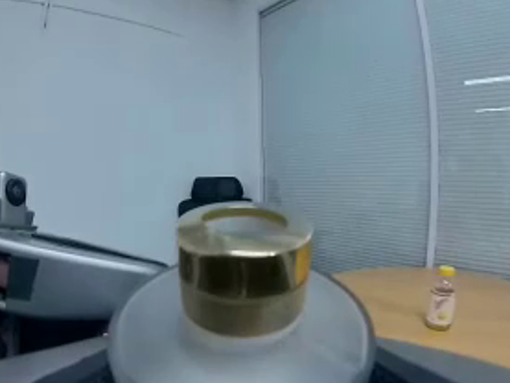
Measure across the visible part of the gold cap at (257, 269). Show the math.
Actual size ≈ 2.7 cm
Endpoints: (179, 269), (308, 269)
Size in pixels = 308 − 179 = 129 px
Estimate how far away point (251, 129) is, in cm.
195.3
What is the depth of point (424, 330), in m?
0.623
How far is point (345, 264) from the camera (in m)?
1.501
